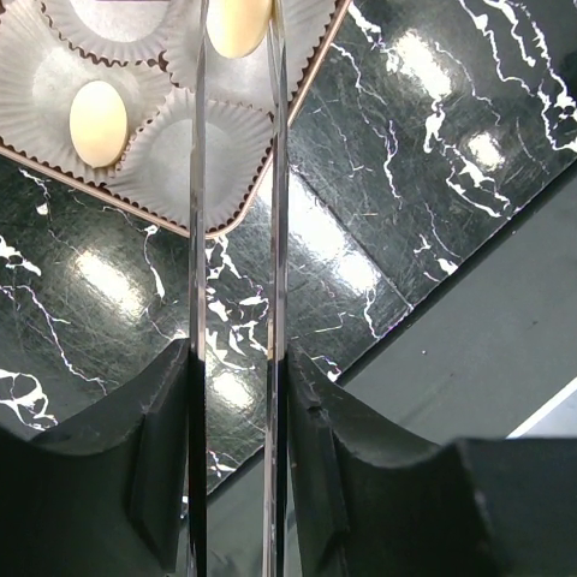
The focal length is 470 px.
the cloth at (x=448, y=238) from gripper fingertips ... Cloth not found
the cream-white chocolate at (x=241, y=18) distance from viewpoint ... 14.9 cm
